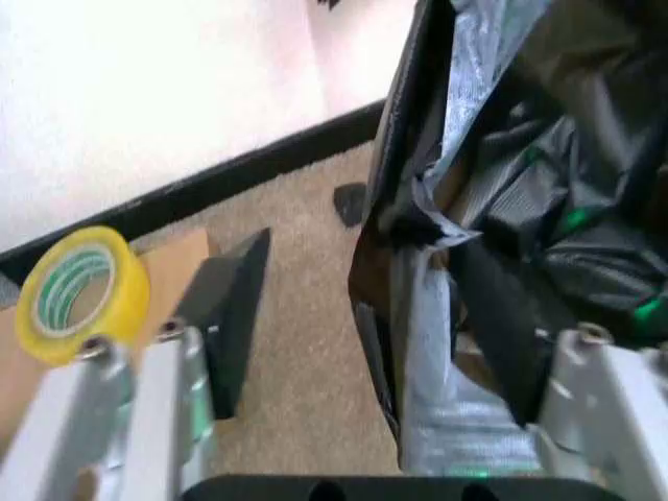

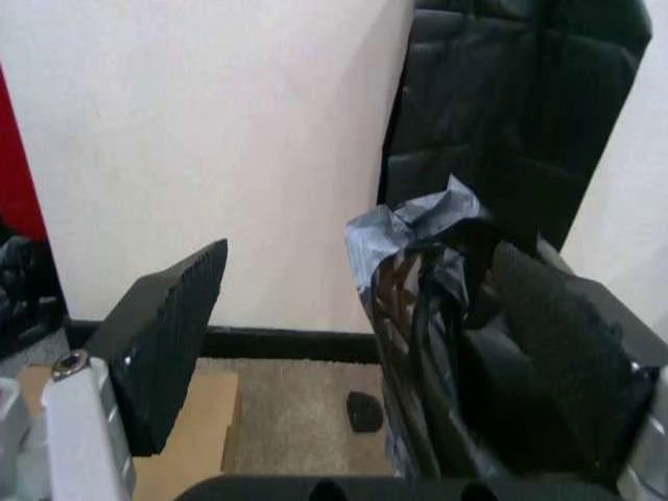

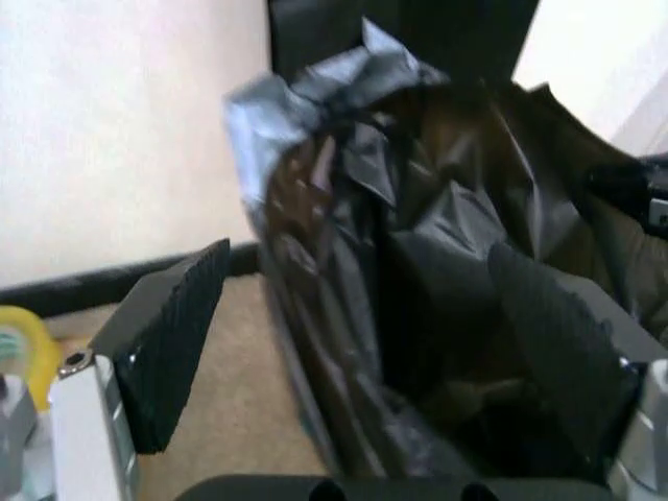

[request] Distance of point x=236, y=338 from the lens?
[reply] 0.494 metres
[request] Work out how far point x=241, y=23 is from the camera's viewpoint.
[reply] 0.351 metres
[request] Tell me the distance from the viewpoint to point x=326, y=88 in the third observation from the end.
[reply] 0.483 metres
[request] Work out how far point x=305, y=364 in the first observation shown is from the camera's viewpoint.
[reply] 0.414 metres
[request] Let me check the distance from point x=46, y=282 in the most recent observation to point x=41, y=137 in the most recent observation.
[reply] 0.173 metres
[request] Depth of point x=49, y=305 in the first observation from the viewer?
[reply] 0.364 metres
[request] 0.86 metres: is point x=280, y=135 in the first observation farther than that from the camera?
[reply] No
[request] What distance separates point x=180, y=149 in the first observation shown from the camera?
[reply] 0.457 metres
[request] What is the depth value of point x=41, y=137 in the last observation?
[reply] 0.352 metres
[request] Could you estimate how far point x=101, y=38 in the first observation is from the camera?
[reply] 0.347 metres
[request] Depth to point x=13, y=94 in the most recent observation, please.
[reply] 0.325 metres
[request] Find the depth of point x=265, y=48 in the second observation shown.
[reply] 0.415 metres
